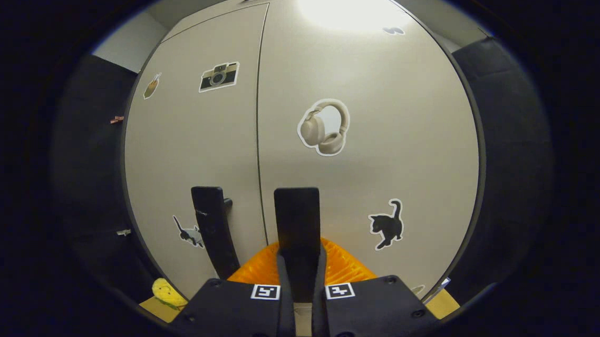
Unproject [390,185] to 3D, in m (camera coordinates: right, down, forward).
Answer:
(0.081, 0.018, 0.135)

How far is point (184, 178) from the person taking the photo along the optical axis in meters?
0.15

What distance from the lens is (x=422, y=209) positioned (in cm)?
13.2

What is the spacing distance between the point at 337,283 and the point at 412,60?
24.4 centimetres

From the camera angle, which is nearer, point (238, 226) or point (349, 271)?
point (349, 271)

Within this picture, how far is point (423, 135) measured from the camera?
129 mm

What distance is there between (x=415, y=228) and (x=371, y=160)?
9.7 cm

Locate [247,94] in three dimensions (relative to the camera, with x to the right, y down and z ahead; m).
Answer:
(-0.051, -0.081, 0.142)

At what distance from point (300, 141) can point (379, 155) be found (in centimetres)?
7.0

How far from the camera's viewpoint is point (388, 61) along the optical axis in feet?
0.42

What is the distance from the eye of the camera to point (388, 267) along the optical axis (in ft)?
0.45

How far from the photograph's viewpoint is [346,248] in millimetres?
141

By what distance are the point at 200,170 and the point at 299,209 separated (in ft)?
0.37

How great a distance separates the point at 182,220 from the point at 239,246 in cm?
7.8

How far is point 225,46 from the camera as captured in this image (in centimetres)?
14.3

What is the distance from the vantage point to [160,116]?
155 millimetres

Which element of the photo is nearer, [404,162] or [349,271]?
[349,271]

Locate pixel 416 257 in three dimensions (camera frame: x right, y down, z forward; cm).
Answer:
(13.5, 11.9, 13.5)

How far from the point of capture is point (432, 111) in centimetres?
12.6

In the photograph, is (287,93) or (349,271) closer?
(349,271)

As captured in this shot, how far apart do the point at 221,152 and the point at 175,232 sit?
0.14 m
